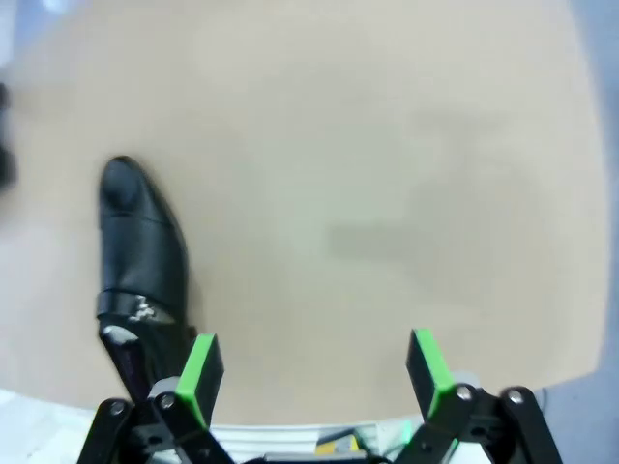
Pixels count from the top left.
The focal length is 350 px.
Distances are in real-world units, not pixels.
The spot at pixel (153,351) lies at a distance from the spot at pixel (298,91) of about 280 mm.
In this photo, of the spot at pixel (244,333) and the spot at pixel (298,91), the one closer to the camera is the spot at pixel (298,91).
Seen from the camera, the spot at pixel (326,45) lies at a depth of 296 mm.
The spot at pixel (153,351) and the spot at pixel (205,385) differ in depth, and the closer of them is the spot at pixel (205,385).
The distance from the spot at pixel (205,385) to the spot at pixel (244,333) is 265 mm.
The depth of the spot at pixel (144,278) is 305 mm.
The camera's distance to the spot at pixel (580,315) comes out to 304 mm.
